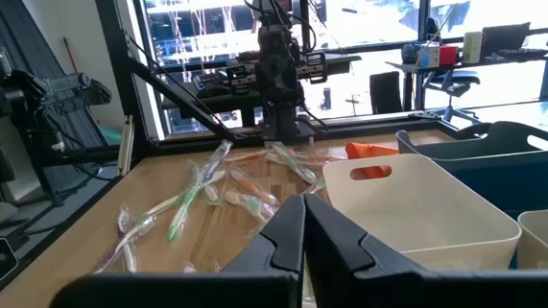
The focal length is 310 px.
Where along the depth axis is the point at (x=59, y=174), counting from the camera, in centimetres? 257.8 centimetres
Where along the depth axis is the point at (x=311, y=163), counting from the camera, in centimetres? 61.3 centimetres
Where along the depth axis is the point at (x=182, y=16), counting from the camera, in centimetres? 352.9 centimetres
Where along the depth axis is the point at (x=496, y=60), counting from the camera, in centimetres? 220.6 centimetres
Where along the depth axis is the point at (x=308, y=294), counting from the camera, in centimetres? 30.3 centimetres
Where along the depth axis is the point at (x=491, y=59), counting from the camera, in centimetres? 222.5 centimetres
